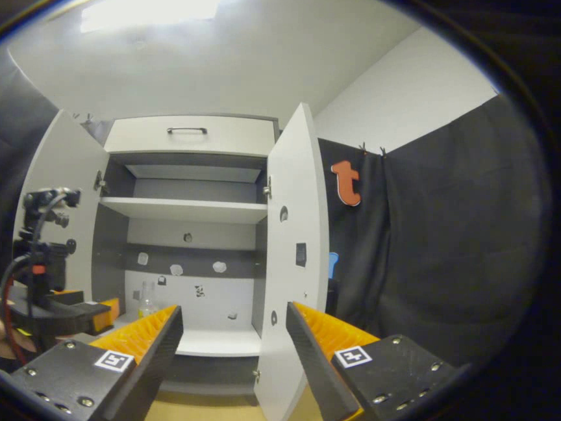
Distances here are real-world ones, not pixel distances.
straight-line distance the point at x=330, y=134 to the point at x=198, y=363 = 2276 millimetres
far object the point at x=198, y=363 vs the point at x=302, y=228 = the point at x=198, y=363
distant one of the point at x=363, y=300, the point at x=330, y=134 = the point at x=330, y=134
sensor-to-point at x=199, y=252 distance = 709 millimetres
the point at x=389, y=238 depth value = 1122 millimetres
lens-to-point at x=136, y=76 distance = 1225 millimetres
